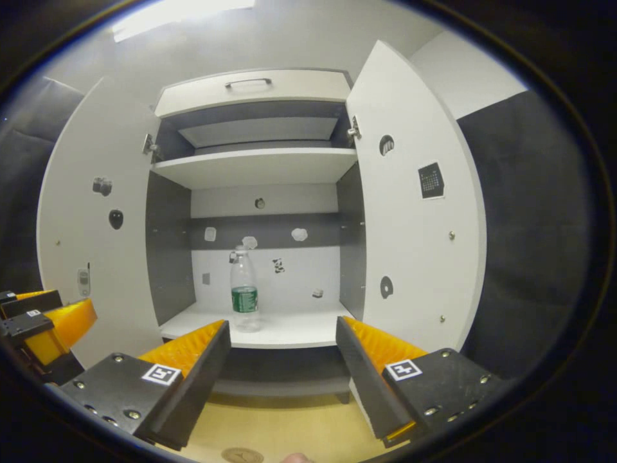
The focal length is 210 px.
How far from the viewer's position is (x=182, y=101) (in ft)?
1.13

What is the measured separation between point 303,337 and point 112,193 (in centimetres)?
49.5

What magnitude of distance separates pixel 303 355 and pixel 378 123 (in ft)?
2.55

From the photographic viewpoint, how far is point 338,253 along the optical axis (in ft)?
2.24

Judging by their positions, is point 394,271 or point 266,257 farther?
point 266,257

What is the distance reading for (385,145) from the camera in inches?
12.04

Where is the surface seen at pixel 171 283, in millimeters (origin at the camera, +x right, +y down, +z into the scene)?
(-369, 163, 452)

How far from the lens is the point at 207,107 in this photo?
369 millimetres

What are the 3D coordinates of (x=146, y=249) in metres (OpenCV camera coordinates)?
(-0.352, 0.043, 0.346)

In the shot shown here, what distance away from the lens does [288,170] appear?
21.15 inches

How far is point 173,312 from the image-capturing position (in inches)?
17.18

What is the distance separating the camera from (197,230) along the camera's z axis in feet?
2.05

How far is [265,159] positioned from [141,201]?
0.979 feet

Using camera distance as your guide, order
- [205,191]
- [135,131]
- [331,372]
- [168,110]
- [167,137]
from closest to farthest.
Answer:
1. [135,131]
2. [168,110]
3. [167,137]
4. [331,372]
5. [205,191]

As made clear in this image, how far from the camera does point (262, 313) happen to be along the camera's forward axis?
54.9 centimetres

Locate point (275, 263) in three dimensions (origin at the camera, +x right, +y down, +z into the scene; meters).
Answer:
(-0.106, 0.120, 0.656)

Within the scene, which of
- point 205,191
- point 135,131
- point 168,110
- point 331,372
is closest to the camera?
point 135,131

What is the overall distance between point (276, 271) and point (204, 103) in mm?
599

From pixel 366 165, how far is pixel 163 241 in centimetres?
52.8

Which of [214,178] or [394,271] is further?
[214,178]

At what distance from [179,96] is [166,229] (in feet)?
1.39

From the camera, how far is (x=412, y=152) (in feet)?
0.77
